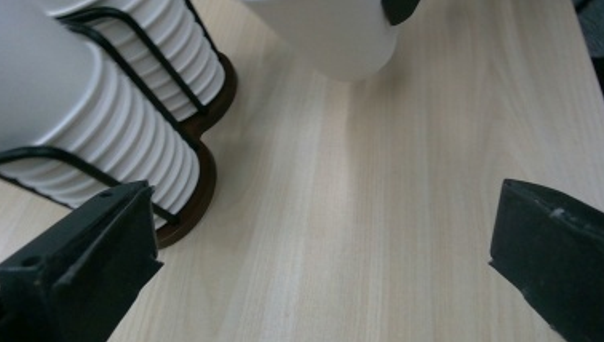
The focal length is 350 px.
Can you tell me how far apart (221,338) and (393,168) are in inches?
6.32

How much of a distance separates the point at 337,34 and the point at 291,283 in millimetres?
153

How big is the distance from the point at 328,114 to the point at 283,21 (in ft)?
0.408

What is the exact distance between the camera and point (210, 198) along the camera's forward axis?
27.0cm

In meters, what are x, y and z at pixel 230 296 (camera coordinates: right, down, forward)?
(-0.048, 0.084, 0.232)

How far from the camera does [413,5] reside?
0.179 metres

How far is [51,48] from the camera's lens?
16.2cm

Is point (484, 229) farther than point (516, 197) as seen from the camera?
Yes

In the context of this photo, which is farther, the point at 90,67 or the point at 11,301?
the point at 90,67

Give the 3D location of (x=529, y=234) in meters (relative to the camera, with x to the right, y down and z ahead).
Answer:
(0.047, 0.013, 0.073)

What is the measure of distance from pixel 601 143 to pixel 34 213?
0.453m

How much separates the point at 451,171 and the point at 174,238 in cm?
20.3

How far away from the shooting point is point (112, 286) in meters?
0.069

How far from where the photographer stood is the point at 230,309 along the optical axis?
0.228 meters

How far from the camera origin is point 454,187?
0.229m

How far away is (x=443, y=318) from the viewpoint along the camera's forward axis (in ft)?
0.640

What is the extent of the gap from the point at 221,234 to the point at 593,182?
242mm

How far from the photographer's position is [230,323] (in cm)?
22.4

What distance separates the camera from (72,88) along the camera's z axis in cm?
17.0

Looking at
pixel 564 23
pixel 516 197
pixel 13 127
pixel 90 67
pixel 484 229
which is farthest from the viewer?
pixel 564 23

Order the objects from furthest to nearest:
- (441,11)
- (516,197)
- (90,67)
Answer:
(441,11)
(90,67)
(516,197)

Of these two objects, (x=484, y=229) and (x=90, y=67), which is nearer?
(x=90, y=67)

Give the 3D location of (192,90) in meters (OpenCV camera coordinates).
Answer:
(-0.091, -0.067, 0.286)
